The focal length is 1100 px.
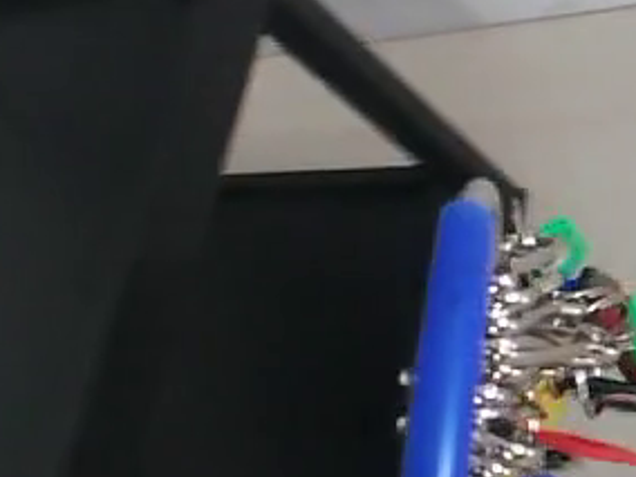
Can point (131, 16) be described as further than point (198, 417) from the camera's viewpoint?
No

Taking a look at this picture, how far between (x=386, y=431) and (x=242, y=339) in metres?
0.102

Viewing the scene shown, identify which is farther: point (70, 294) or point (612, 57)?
point (612, 57)

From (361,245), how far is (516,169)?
0.076m

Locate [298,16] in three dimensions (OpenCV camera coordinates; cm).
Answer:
(-0.6, -7.1, 36.0)

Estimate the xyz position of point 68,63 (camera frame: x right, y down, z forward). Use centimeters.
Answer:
(-7.9, -5.6, 36.7)

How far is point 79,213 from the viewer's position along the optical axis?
1.061 ft

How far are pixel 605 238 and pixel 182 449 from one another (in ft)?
0.700

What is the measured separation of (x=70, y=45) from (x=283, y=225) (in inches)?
6.94

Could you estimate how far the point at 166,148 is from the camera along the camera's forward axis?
31.1cm

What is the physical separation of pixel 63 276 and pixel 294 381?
184 mm

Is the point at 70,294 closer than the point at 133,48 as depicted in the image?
Yes

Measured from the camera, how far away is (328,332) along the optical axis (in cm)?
47.9

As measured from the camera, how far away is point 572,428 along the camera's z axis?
39.9 cm

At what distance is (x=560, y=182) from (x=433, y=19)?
0.121 m

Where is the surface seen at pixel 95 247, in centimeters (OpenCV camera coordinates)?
(-6.0, 0.3, 31.0)

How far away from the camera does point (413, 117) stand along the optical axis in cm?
40.8

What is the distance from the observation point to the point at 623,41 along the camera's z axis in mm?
465

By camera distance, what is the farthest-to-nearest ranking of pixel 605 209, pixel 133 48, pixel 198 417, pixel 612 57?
pixel 198 417 > pixel 612 57 > pixel 605 209 > pixel 133 48

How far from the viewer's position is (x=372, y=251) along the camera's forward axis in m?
0.483

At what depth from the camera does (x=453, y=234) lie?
119 mm

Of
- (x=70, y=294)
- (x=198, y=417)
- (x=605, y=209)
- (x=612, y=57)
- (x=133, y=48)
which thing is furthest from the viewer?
(x=198, y=417)

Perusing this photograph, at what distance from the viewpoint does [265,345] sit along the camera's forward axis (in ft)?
1.640
